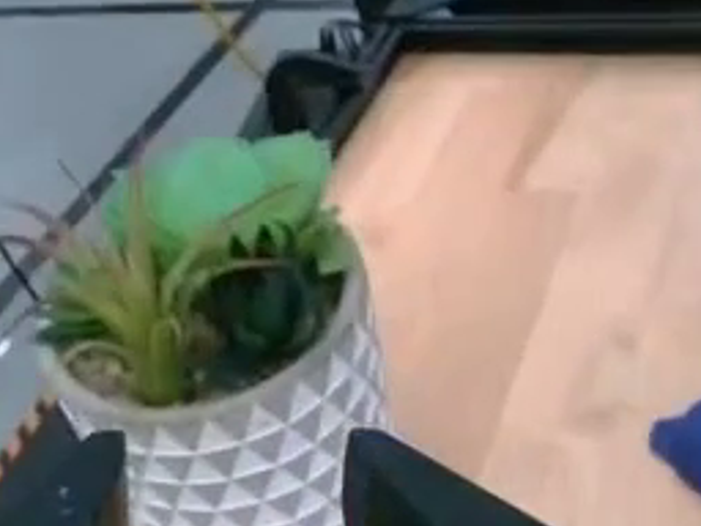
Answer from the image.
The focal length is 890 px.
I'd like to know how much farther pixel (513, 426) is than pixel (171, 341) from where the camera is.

13.4 centimeters

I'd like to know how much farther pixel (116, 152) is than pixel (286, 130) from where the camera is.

167.8 centimeters

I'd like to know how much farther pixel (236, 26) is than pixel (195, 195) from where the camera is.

251.6 centimeters

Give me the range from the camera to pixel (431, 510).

8.4 centimeters

